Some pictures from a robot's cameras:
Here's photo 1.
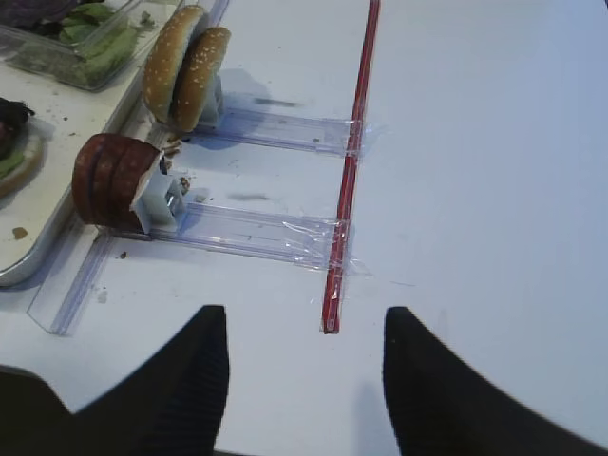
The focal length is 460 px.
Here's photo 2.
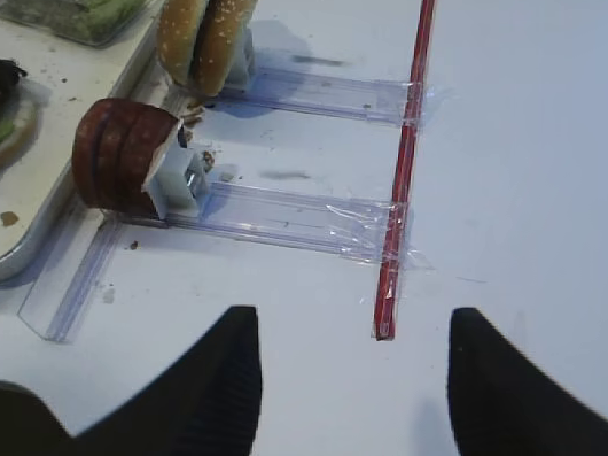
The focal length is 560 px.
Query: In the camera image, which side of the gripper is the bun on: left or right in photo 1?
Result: left
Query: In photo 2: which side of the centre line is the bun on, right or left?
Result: left
